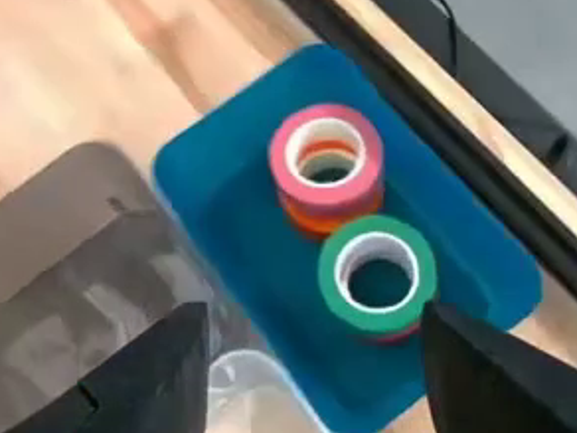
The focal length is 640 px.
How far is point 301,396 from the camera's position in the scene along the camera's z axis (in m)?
0.330

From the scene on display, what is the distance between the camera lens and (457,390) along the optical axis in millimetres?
90

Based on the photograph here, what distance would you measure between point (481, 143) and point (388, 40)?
98 mm

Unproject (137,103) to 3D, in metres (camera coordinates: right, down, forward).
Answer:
(-0.105, -0.078, 0.438)

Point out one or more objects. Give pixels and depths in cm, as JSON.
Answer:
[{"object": "blue tray", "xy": [449, 256], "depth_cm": 38.0}, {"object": "pink tape", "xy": [325, 161], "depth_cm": 38.4}]

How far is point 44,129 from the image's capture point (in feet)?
1.442

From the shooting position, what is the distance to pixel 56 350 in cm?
39.0

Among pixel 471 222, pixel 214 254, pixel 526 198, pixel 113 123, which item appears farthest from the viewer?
pixel 113 123

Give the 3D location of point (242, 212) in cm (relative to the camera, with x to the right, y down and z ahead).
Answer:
(-3.0, -0.3, 40.4)

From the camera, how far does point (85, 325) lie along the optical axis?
39.3 centimetres

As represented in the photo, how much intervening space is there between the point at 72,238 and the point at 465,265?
0.791 feet

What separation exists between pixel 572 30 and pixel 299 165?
1.219 meters

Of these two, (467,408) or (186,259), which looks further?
(186,259)

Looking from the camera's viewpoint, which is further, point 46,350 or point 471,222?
point 46,350

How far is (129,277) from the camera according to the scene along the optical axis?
399 millimetres

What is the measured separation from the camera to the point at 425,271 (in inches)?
12.96

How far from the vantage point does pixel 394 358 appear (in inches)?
14.36

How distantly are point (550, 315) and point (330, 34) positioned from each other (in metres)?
0.221
